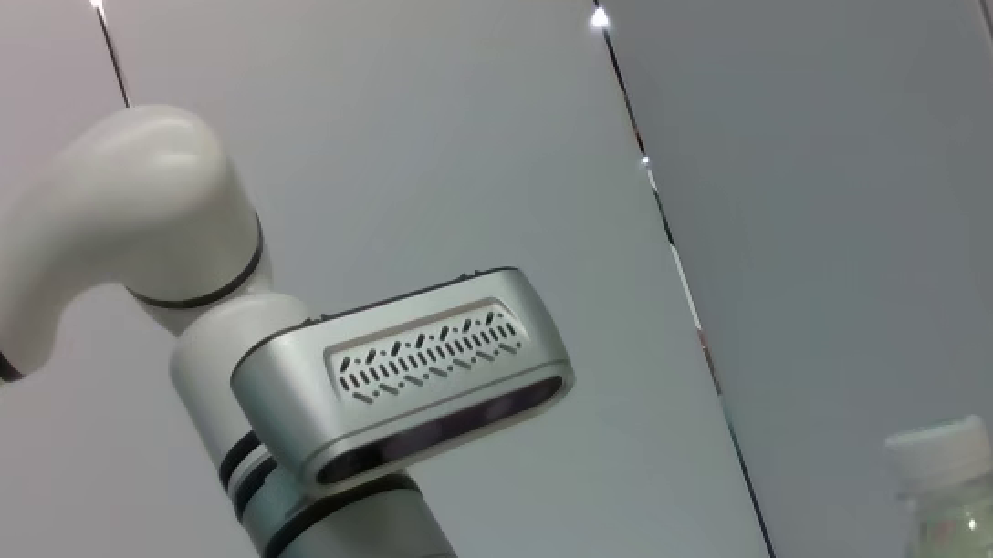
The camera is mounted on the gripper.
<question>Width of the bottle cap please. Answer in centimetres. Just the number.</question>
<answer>1.9</answer>
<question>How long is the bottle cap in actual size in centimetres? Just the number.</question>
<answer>3.1</answer>
